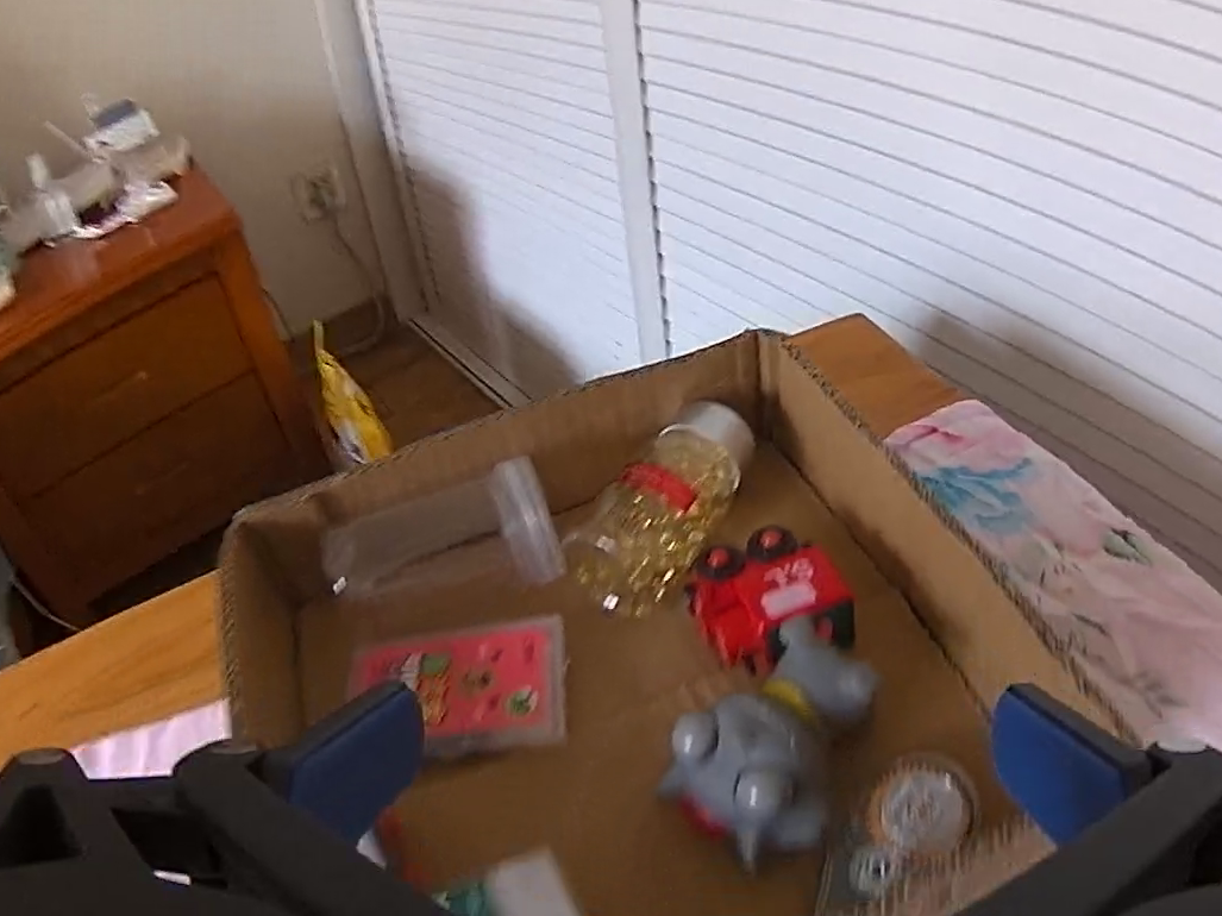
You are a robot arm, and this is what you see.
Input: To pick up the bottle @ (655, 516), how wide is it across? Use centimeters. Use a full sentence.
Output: In reality, the bottle @ (655, 516) is 4.2 cm wide.
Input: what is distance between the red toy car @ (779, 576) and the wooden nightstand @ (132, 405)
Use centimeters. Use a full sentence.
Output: The distance from the red toy car @ (779, 576) to the wooden nightstand @ (132, 405) is 96.4 cm.
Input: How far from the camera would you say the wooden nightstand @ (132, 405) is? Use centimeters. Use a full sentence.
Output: From the viewpoint of this photo, the wooden nightstand @ (132, 405) is 93.0 cm away.
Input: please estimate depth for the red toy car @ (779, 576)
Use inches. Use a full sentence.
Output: The distance from the camera to the red toy car @ (779, 576) is 12.5 in.
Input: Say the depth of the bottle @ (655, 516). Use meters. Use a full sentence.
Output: The distance from the camera to the bottle @ (655, 516) is 0.340 m.
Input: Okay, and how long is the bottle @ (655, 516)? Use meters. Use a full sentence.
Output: The estimate for the length of the bottle @ (655, 516) is 0.099 m.
